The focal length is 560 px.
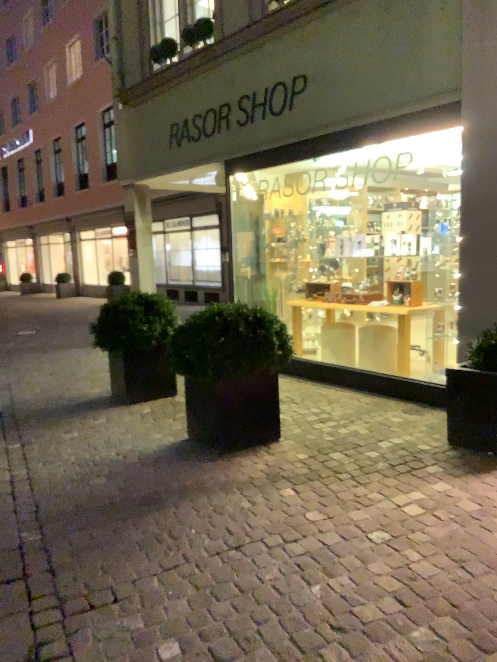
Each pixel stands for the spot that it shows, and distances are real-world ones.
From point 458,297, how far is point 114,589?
3.13 metres

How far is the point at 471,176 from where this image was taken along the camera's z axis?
399cm

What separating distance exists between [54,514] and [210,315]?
1.51 meters

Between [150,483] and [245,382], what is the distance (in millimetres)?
897

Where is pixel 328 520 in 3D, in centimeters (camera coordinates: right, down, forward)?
(39, 94, 267)

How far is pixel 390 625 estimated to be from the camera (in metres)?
1.91

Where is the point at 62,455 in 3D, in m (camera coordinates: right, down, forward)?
(-1.26, 0.90, 3.79)

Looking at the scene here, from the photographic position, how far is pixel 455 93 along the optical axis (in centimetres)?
409

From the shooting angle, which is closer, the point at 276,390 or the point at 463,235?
the point at 463,235

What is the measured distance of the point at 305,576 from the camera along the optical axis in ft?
7.27

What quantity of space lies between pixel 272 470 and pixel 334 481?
39cm

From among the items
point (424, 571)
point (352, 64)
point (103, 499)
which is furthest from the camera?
point (352, 64)

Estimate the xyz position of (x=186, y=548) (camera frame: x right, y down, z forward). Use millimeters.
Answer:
(-274, 1008, 2490)

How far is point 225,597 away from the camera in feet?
6.94

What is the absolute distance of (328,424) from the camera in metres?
4.14

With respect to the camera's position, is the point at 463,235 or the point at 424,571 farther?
the point at 463,235

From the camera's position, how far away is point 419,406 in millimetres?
4441

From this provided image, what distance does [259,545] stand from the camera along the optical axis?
8.11 feet

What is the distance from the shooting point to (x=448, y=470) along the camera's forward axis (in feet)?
10.4

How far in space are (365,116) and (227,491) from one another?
331 cm

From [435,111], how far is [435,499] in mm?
2915

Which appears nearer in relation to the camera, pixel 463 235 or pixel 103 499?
pixel 103 499

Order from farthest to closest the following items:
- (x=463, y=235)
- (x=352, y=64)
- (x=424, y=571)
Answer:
(x=352, y=64), (x=463, y=235), (x=424, y=571)
